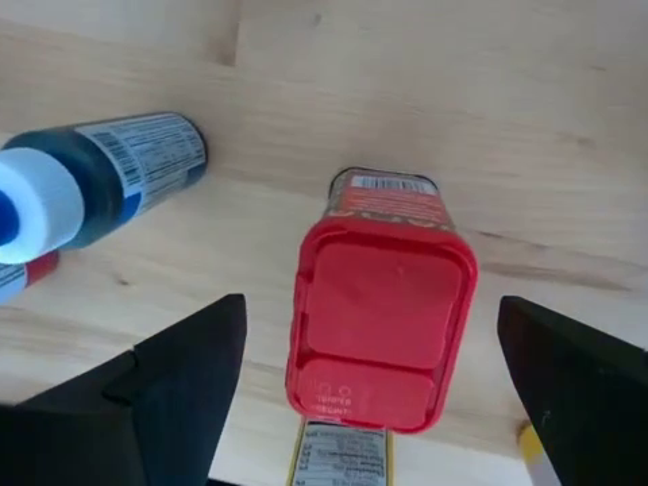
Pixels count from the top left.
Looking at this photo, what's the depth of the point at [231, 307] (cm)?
10
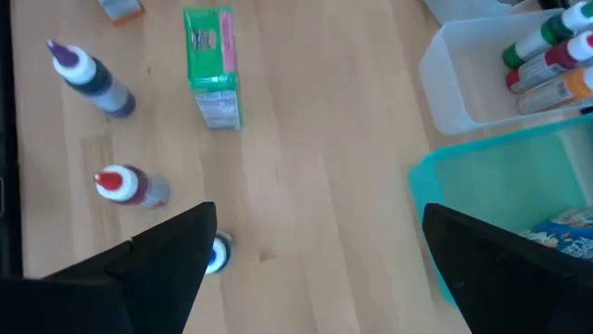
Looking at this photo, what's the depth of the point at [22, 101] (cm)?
33
